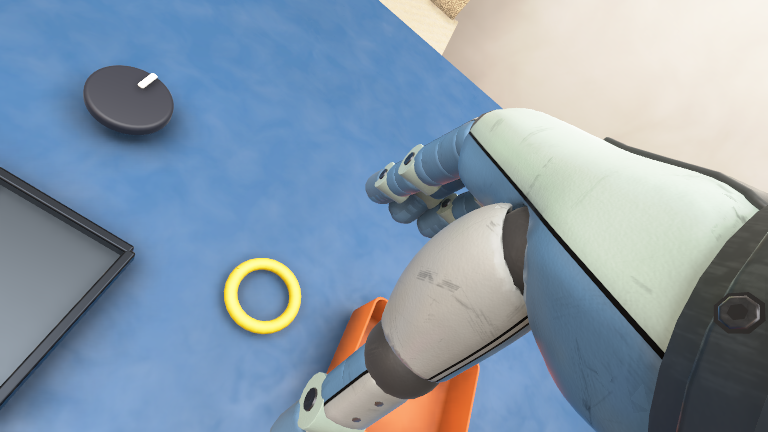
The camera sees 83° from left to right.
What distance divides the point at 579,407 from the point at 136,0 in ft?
1.909

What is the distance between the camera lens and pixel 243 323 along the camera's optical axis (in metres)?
0.385

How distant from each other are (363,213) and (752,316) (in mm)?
492

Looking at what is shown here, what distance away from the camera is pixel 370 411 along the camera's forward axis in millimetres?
101

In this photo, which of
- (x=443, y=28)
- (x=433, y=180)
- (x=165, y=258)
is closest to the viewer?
(x=433, y=180)

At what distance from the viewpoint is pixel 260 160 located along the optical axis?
1.573 feet

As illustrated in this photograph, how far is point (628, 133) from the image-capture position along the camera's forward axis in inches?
72.17

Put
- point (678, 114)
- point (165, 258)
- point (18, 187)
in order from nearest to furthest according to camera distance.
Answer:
point (18, 187)
point (165, 258)
point (678, 114)

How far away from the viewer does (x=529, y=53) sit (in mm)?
1728

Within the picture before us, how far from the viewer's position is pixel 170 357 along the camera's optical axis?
0.352 meters

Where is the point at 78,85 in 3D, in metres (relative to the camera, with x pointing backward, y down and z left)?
(-0.406, -0.122, 0.287)

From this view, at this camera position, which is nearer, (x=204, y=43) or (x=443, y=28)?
(x=204, y=43)

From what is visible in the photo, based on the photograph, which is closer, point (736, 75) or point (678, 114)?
point (736, 75)

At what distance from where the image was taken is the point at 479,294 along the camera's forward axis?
76mm

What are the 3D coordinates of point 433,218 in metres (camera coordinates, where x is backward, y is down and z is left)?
(-0.185, 0.001, -0.021)

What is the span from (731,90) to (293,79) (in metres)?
1.753

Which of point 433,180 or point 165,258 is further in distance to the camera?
point 165,258

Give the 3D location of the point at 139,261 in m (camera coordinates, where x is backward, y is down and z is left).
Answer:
(-0.370, 0.039, 0.209)

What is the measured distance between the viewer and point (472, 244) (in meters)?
0.078

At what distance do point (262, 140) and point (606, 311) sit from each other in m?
0.478

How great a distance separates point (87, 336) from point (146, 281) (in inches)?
2.26

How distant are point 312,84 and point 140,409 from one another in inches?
16.29

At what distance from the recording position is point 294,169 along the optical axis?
499mm
